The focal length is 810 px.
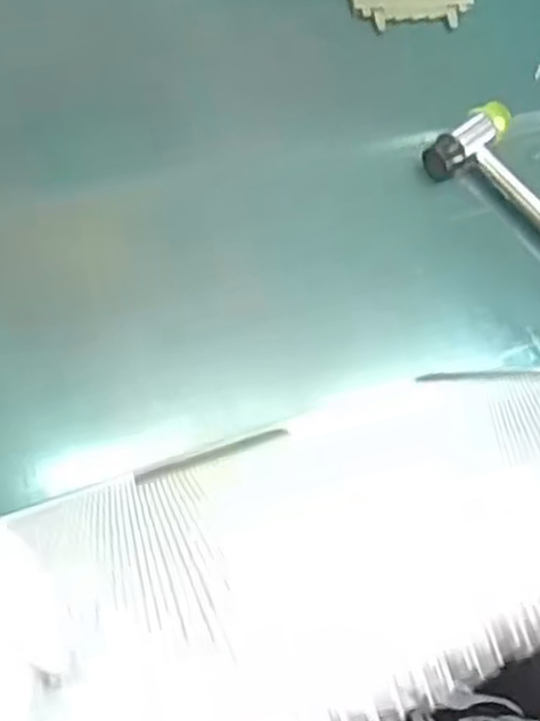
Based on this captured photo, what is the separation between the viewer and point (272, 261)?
79.6 centimetres

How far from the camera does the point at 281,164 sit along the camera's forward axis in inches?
30.51

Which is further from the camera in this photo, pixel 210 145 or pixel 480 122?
pixel 210 145

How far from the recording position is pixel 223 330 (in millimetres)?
805

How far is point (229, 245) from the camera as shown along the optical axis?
2.595 ft

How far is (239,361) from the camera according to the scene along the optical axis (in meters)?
0.808

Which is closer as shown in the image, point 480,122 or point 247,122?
point 480,122

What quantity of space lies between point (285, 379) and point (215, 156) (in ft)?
0.739

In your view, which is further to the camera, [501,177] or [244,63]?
[244,63]

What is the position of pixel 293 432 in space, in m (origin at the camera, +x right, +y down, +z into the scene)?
(0.012, 0.038, 0.433)

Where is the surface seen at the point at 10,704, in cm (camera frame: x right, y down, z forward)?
(-5.9, 7.8, 18.3)

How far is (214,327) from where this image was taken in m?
0.804

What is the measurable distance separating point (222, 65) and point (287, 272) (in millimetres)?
202

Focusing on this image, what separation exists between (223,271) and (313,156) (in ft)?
0.454

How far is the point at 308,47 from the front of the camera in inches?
28.99

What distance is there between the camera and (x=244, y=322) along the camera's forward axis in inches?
31.69

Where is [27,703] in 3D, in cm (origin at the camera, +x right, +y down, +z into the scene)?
(-5.6, 7.9, 18.5)

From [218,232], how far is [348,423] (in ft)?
1.354

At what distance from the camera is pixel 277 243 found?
79.4 cm

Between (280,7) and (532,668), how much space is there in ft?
1.894

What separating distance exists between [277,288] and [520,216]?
302mm
